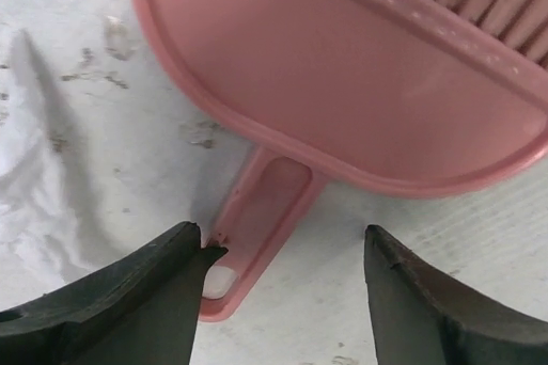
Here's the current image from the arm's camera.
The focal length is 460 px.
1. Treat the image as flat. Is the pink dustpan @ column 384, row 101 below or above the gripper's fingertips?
above
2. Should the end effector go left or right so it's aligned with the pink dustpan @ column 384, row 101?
right
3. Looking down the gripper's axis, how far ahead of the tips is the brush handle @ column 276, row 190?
approx. 0.6 centimetres
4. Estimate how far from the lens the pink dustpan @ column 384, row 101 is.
approx. 12.1 centimetres
